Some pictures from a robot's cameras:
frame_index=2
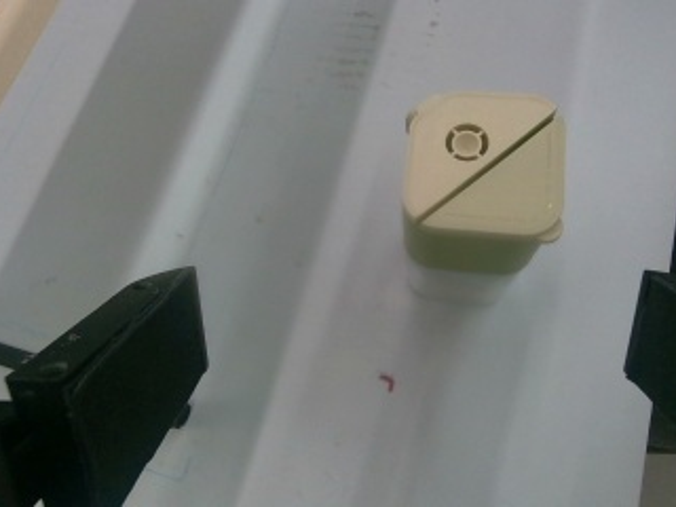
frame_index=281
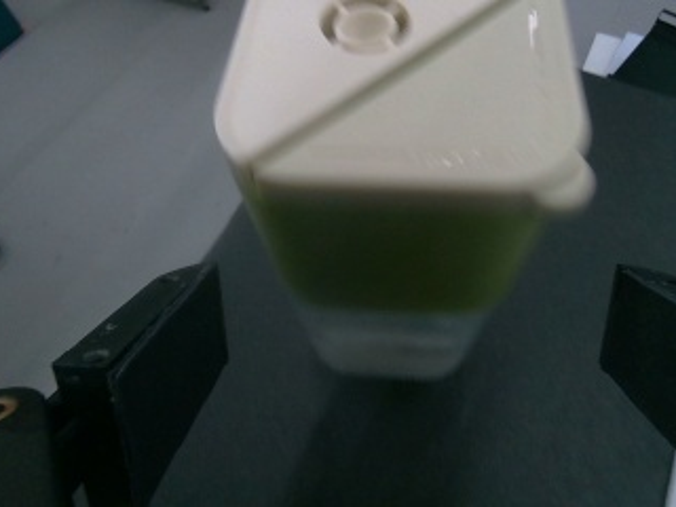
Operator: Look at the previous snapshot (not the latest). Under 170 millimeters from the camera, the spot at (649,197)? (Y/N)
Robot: N
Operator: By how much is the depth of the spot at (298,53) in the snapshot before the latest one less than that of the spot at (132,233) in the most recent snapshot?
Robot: 719 millimeters
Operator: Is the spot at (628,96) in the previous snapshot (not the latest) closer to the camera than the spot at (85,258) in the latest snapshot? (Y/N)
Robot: Y
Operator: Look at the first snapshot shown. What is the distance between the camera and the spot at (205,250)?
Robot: about 302 millimeters
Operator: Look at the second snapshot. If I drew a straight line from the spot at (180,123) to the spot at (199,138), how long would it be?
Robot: about 74 millimeters
